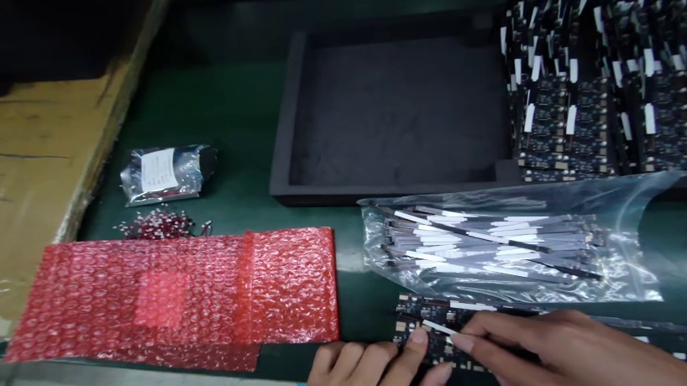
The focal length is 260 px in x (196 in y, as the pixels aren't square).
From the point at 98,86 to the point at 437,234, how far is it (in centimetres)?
51.0

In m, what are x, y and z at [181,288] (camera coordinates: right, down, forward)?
(-0.167, 0.130, 0.255)

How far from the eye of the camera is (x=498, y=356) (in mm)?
151

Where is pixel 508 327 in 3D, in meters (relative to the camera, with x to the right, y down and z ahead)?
(0.112, 0.119, 0.153)

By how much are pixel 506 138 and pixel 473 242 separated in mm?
142

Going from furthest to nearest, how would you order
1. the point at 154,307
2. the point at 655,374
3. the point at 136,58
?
the point at 136,58, the point at 154,307, the point at 655,374

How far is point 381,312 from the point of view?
0.220m

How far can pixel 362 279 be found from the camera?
0.781ft

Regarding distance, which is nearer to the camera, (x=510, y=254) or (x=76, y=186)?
(x=510, y=254)

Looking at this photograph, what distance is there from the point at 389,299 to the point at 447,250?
0.083 metres

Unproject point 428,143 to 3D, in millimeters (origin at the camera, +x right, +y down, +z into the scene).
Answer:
(88, -66, 287)

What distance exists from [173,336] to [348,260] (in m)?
0.201

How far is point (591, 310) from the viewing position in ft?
0.642

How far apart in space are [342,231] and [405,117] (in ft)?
0.585

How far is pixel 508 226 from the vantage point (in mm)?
240

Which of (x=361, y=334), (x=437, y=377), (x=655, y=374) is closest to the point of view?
(x=655, y=374)

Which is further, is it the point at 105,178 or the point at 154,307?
the point at 105,178

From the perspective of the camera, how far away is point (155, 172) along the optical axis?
319mm

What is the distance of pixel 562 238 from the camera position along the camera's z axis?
8.89 inches

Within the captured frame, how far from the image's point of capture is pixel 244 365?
0.690 feet

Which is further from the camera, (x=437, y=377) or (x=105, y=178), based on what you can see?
(x=105, y=178)

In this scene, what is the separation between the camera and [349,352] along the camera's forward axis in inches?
6.95

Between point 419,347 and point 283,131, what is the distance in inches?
11.73
